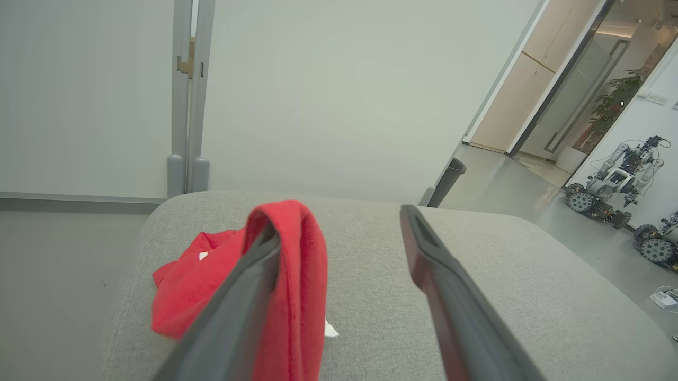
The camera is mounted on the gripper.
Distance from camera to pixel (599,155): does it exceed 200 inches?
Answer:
no
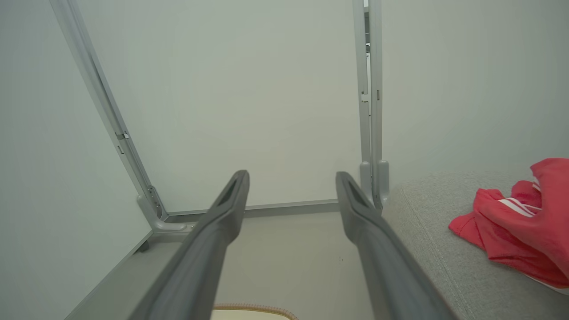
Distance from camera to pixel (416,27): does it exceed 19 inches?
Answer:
yes
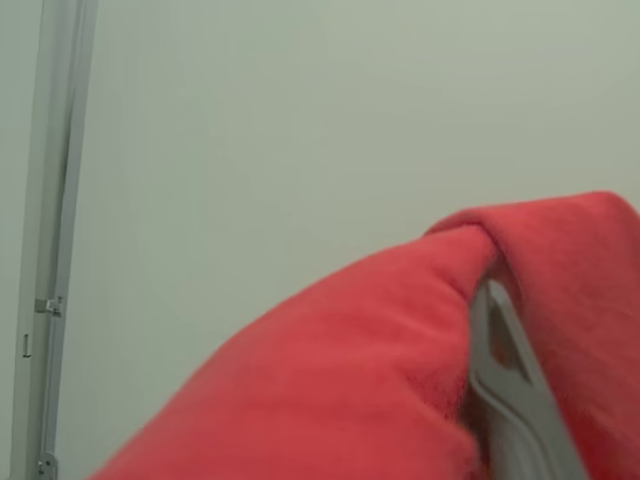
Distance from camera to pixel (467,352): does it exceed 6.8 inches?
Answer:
no
